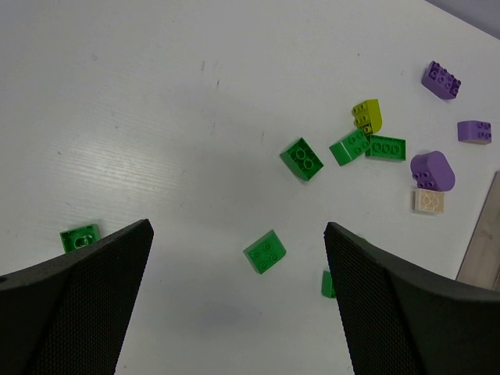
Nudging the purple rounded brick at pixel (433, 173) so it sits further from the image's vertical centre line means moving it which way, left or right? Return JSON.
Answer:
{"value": "right"}
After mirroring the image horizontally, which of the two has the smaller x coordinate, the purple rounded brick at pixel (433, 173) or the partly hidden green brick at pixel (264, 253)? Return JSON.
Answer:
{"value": "the purple rounded brick"}
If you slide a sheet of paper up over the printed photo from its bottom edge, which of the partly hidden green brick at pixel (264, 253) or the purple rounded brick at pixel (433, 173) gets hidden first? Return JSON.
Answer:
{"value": "the partly hidden green brick"}
